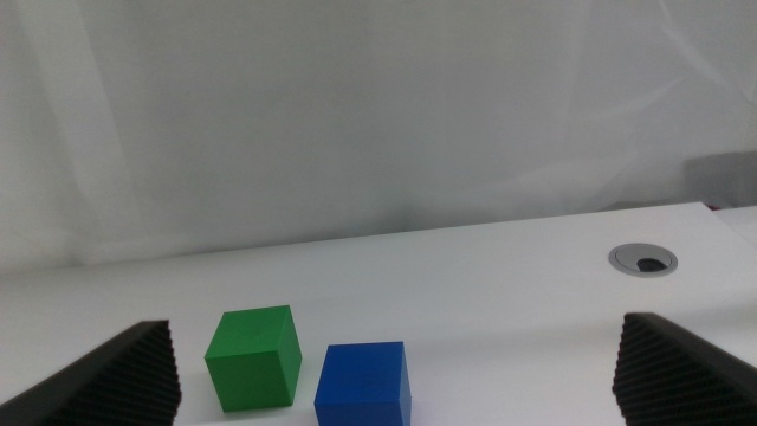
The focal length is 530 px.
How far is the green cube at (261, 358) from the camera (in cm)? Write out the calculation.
Actual size ≈ 7.0 cm
Edge pixels: (206, 365), (300, 354)
Apparent size = √((300 - 206)² + (365 - 354)²) = 95 px
Distance from the camera = focal length × actual size / apparent size = 530 × 7.0 / 95 = 39.1 cm
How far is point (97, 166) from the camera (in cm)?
56.2
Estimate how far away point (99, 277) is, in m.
0.583
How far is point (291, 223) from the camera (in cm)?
59.8
